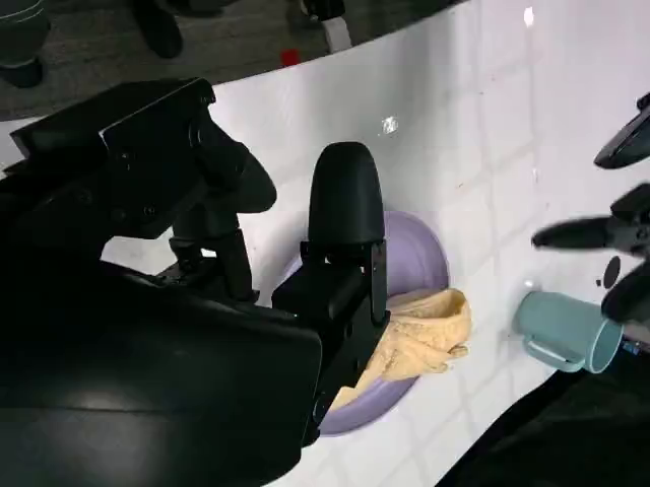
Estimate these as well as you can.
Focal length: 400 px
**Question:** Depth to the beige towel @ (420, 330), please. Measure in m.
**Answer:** Roughly 0.341 metres.

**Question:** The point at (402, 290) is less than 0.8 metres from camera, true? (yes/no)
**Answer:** Yes.

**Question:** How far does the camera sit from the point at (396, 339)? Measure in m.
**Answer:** Roughly 0.335 metres.

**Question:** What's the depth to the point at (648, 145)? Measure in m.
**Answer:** Roughly 0.231 metres.

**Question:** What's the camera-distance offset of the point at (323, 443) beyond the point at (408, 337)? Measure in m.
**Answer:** Roughly 0.074 metres.

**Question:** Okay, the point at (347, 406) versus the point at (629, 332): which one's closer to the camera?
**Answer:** The point at (347, 406).

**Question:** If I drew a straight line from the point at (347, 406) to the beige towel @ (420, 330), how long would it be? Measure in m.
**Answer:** Roughly 0.121 metres.

